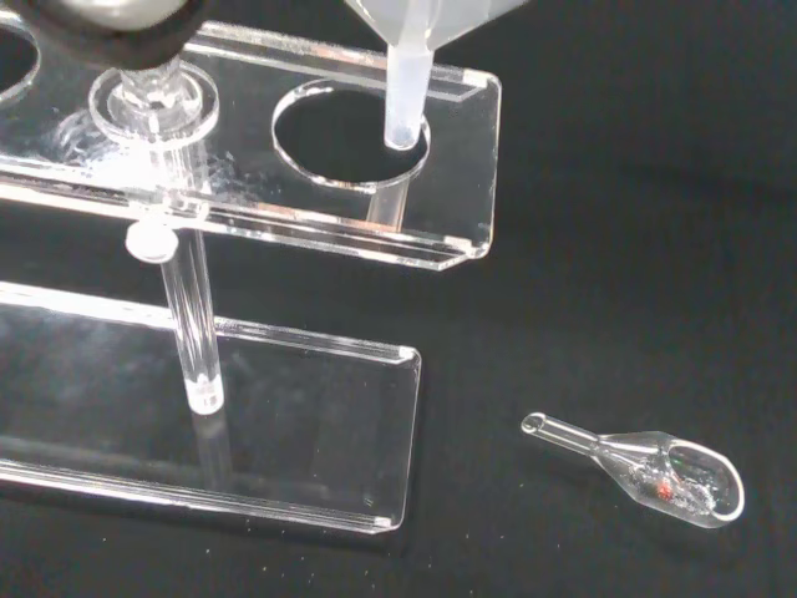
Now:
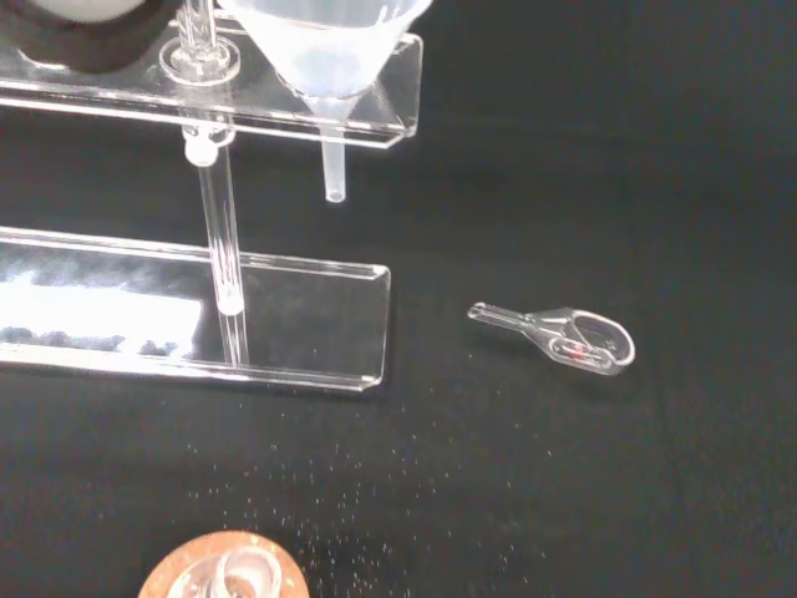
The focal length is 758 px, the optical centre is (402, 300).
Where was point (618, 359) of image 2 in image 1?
[722, 509]
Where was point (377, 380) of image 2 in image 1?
[397, 524]
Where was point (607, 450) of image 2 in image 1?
out of view
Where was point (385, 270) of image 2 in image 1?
[414, 354]
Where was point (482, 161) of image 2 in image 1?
[543, 202]
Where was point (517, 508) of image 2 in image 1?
out of view
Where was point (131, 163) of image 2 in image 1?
hidden
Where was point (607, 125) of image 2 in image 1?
[701, 159]
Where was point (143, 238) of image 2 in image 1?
[101, 293]
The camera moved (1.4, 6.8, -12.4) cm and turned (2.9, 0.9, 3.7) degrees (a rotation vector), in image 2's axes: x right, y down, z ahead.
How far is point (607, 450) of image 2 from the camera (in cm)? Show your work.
Same point in image 1: out of view, so can't triangulate
Estimated depth ≈ 45.2 cm
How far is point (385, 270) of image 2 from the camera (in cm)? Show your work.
Same point in image 1: (414, 354)
Lens distortion: small
With the camera's turn undone = (414, 354) rotated by (-2.9, -0.9, -3.7) degrees = (407, 392)
Disparity in y = 392 - 270 = 122 px
Pixels from centre = 392 - 300 = 92 px
Depth = (focal length * move down - pixels from centre * move ahead) / disparity = (758 * 6.8 - 92 * (-12.4)) / 122 = (5154.4 - (-1140.8)) / 122 = 6295.2 / 122 = 51.6 cm
